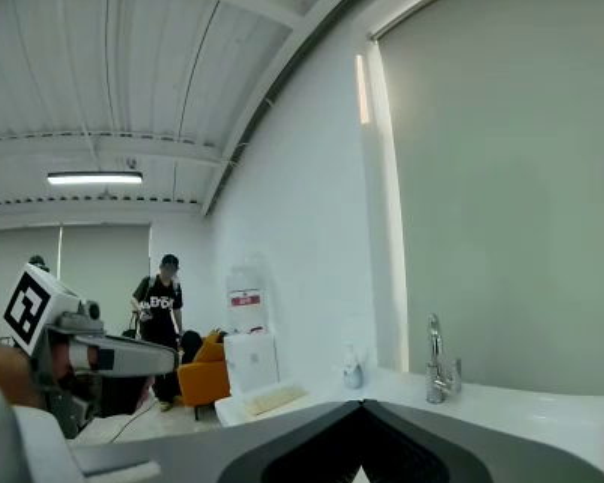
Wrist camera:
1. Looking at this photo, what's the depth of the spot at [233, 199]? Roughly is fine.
107 in.
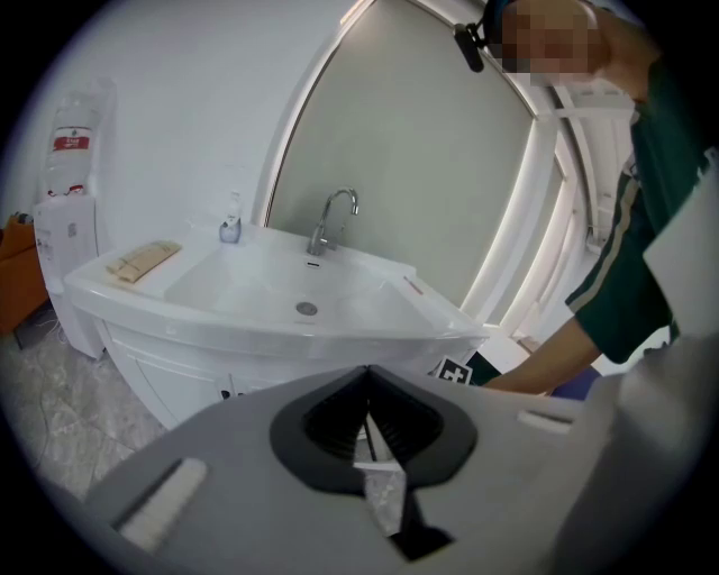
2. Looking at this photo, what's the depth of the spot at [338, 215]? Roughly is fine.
30 in.
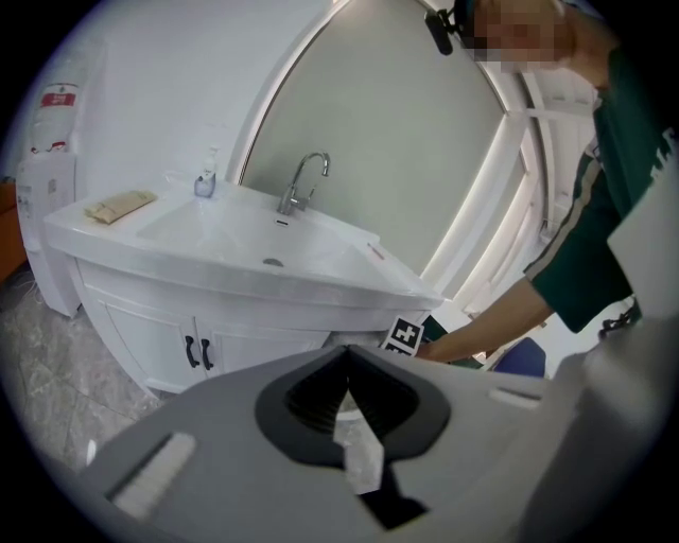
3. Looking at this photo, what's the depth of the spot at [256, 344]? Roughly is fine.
12 in.
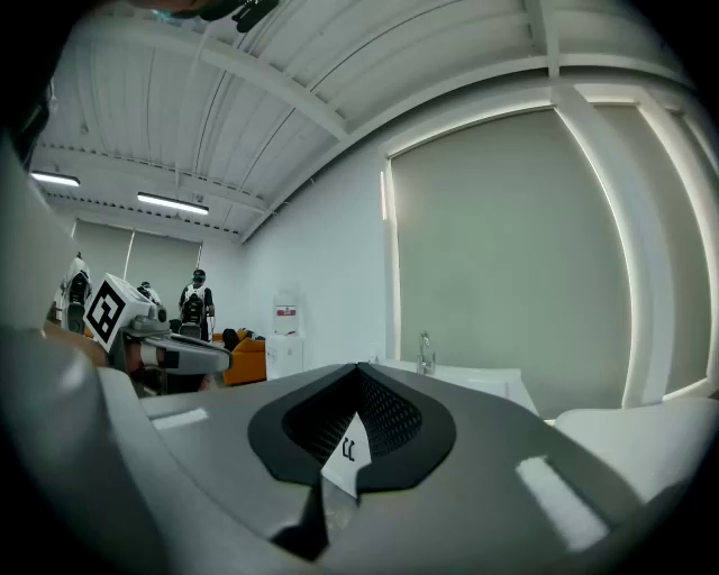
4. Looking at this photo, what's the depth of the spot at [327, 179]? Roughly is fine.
68 in.
